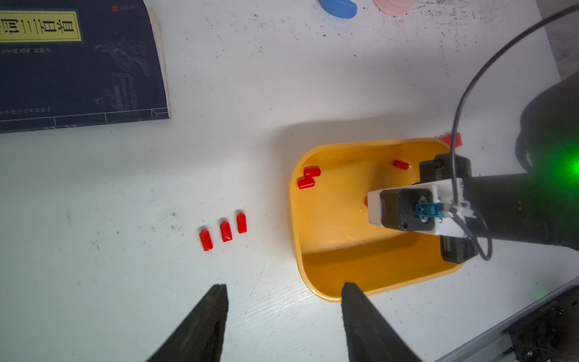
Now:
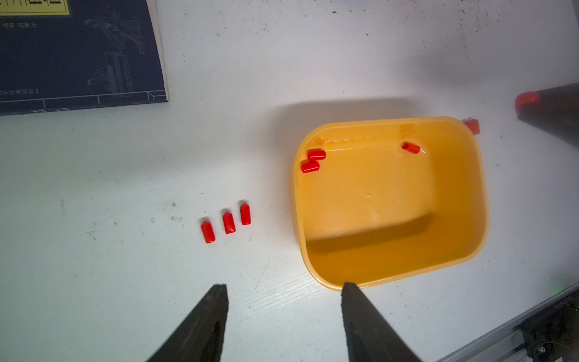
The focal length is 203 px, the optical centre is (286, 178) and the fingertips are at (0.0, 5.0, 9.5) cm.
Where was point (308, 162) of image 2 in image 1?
[304, 179]
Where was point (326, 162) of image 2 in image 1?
[321, 178]
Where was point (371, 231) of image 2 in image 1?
[363, 244]
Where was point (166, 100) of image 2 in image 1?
[168, 117]
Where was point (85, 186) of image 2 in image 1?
[89, 197]
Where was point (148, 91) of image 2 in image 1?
[152, 109]
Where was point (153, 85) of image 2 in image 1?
[156, 103]
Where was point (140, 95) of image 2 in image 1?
[144, 112]
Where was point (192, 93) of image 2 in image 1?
[193, 110]
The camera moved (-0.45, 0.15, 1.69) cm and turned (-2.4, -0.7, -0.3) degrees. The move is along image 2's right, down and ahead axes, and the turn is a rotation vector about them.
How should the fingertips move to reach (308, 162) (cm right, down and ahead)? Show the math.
Match in image 1: (304, 179)
Lens distortion: small
Without the rotation = (304, 179) rotated by (2.4, 0.7, 0.3) degrees = (307, 171)
Disparity in y = 171 - 162 = 9 px, too small to triangulate
Estimated depth ≈ 27.1 cm
Right of the camera = (x - centre x) × depth / focal length = (308 - 286) × 27.1 / 203 = 2.9 cm
Down from the camera = (y - centre y) × depth / focal length = (162 - 178) × 27.1 / 203 = -2.1 cm
Offset = (right, down, depth) - fingertips = (2.9, -2.1, 27.1) - (0.0, 5.0, 9.5) = (2.9, -7.1, 17.6) cm
Between the fingers? no
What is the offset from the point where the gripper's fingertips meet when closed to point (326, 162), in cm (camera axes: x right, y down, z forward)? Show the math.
Match in image 1: (321, 178)
Lens distortion: small
Without the rotation = (321, 178) rotated by (2.4, 0.7, 0.3) degrees = (324, 170)
Disparity in y = 170 - 162 = 8 px, too small to triangulate
Estimated depth ≈ 27.7 cm
Right of the camera = (x - centre x) × depth / focal length = (326 - 286) × 27.7 / 203 = 5.5 cm
Down from the camera = (y - centre y) × depth / focal length = (162 - 178) × 27.7 / 203 = -2.2 cm
Offset = (right, down, depth) - fingertips = (5.5, -2.2, 27.7) - (0.0, 5.0, 9.5) = (5.5, -7.2, 18.2) cm
Between the fingers? no
